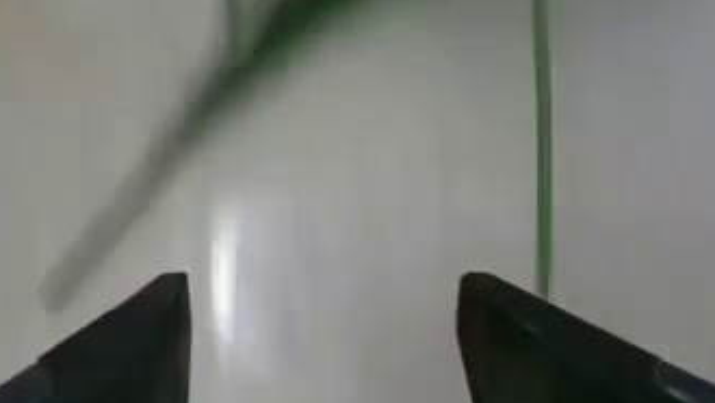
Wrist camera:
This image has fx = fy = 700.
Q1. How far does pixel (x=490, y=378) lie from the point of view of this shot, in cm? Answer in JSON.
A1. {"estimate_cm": 9.7}

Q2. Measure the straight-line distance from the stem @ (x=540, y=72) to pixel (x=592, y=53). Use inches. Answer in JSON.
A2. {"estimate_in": 1.0}

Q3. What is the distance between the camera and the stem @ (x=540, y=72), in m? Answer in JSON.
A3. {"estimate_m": 0.331}

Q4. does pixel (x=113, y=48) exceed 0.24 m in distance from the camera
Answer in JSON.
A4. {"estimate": true}

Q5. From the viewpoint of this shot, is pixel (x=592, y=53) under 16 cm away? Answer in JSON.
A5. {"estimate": false}

